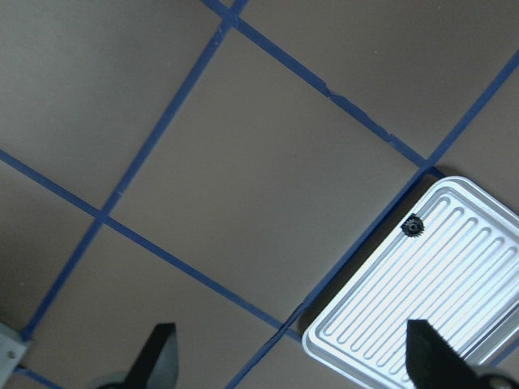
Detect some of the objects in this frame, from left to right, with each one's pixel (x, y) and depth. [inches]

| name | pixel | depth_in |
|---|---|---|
| small black gear | [413, 226] | 15.2 |
| white ridged tray | [452, 262] | 16.1 |

